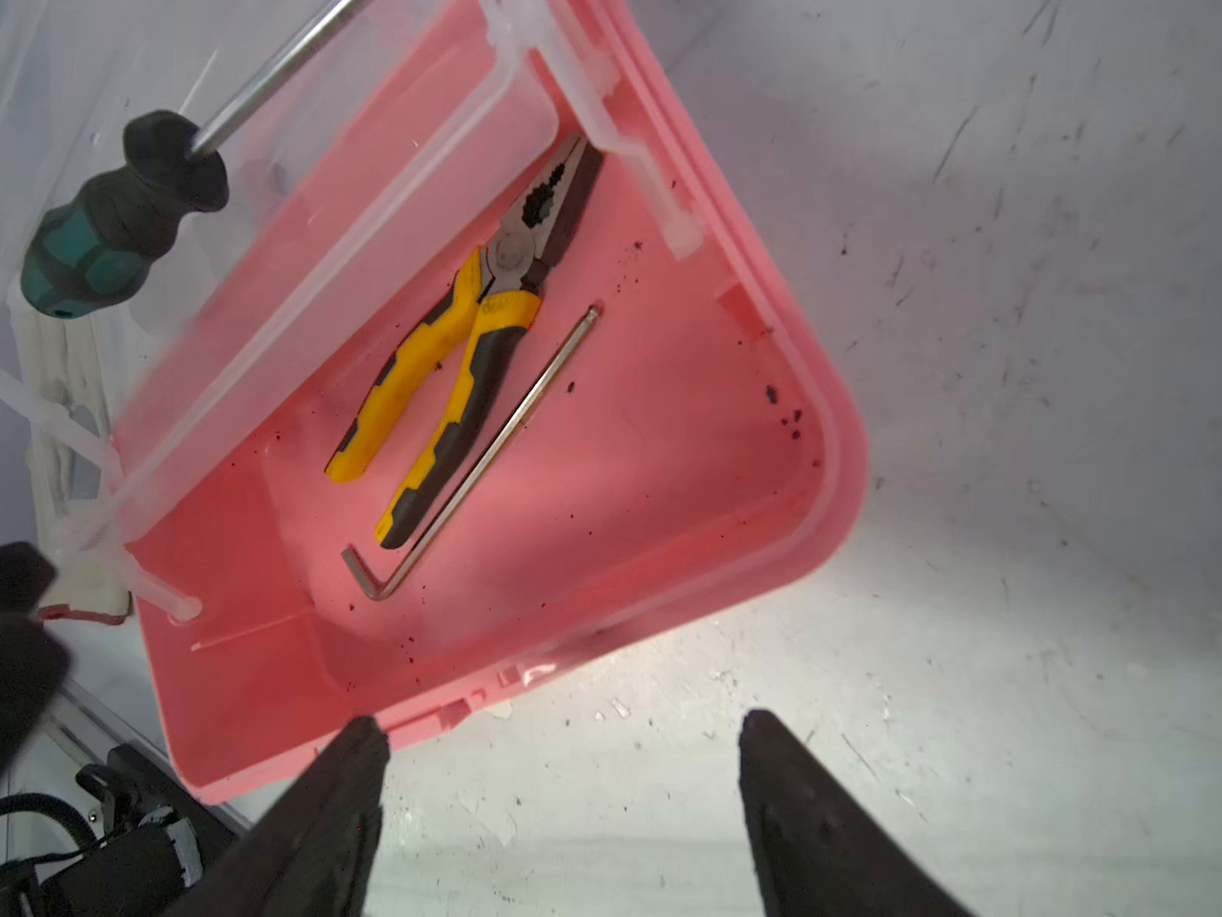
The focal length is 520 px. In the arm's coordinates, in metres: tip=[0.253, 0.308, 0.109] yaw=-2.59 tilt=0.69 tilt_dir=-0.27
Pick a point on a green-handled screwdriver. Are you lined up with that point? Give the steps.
Green-handled screwdriver: at (126, 221)
Spot straight below the gripper: (692, 614)
Offset right in the picture ~ -0.181 m
Offset up in the picture ~ 0.128 m
Picture right, in the arm's axes = (cos(yaw), sin(yaw)) = (cos(-2.59), sin(-2.59)) = (-0.852, -0.524)
Picture up, in the arm's axes = (-sin(yaw), cos(yaw)) = (0.524, -0.852)
Move = offset right * picture right + offset up * picture up = -0.181 * (-0.852, -0.524) + 0.128 * (0.524, -0.852) = (0.221, -0.014) m
New position = tip + move = (0.253, 0.308) + (0.221, -0.014) = (0.474, 0.294) m
Distance to move = sqrt(0.221**2 + (-0.014)**2) = 0.221 m
Lined up (within 0.02 m)? 0.221 >= 0.02, so no
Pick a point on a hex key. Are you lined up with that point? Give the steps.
Hex key: at (481, 465)
Spot straight below the gripper: (692, 614)
Offset right in the picture ~ -0.087 m
Offset up in the picture ~ 0.047 m
Picture right, in the arm's axes = (cos(yaw), sin(yaw)) = (cos(-2.59), sin(-2.59)) = (-0.852, -0.524)
Picture up, in the arm's axes = (-sin(yaw), cos(yaw)) = (0.524, -0.852)
Move = offset right * picture right + offset up * picture up = -0.087 * (-0.852, -0.524) + 0.047 * (0.524, -0.852) = (0.099, 0.006) m
New position = tip + move = (0.253, 0.308) + (0.099, 0.006) = (0.352, 0.314) m
Distance to move = sqrt(0.099**2 + 0.006**2) = 0.099 m
Lined up (within 0.02 m)? 0.099 >= 0.02, so no
